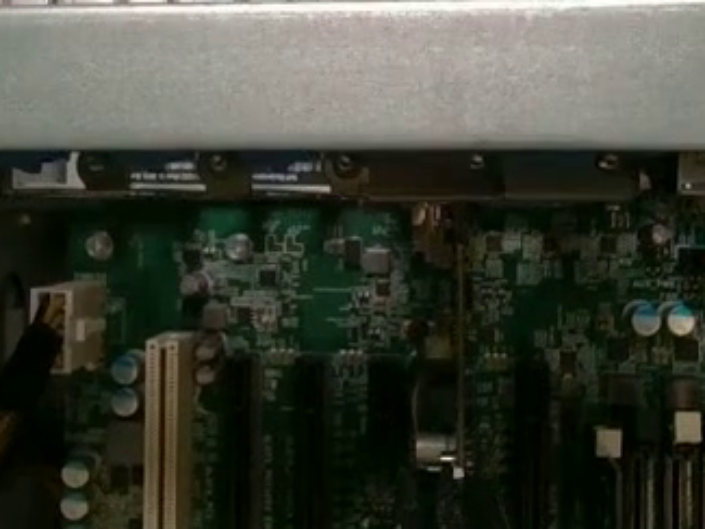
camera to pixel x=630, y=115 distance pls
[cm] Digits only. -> 8.8
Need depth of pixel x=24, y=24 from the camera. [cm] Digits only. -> 9.5
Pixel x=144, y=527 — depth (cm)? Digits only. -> 24.5
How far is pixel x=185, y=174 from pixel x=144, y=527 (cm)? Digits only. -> 14.1
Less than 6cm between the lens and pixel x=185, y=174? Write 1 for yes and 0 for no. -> 0
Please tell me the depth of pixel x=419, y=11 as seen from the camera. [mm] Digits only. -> 90
